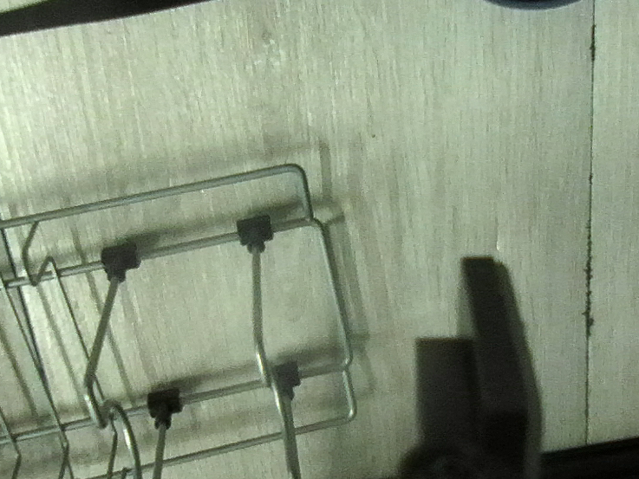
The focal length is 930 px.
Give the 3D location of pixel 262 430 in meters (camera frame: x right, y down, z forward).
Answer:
(-0.033, 0.111, 0.541)

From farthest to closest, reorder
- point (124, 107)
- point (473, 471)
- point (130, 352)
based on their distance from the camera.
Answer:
1. point (130, 352)
2. point (124, 107)
3. point (473, 471)

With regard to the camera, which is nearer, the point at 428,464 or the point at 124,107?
the point at 428,464

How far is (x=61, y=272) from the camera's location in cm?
49.0

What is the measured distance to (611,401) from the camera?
558 mm

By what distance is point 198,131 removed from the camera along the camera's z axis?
469 mm

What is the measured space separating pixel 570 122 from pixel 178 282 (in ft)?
0.729

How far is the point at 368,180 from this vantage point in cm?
48.6

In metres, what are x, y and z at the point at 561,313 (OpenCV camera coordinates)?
(0.140, 0.043, 0.530)

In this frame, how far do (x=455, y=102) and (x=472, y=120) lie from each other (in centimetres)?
1.4

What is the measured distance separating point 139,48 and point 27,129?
0.067 metres

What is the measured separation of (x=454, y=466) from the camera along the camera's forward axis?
4.21 inches

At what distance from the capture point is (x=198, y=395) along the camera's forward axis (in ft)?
1.722

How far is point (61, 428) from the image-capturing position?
526 millimetres

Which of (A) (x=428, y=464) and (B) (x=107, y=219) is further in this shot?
(B) (x=107, y=219)

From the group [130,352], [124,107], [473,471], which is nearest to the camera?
[473,471]

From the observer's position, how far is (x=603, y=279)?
523 mm

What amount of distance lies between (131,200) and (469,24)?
188 mm

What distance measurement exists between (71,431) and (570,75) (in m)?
0.332

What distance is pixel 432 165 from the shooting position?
0.486m

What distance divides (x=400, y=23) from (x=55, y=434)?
0.292 meters

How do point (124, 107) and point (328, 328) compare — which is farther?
point (328, 328)

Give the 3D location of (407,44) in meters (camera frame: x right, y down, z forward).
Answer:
(0.044, -0.095, 0.460)
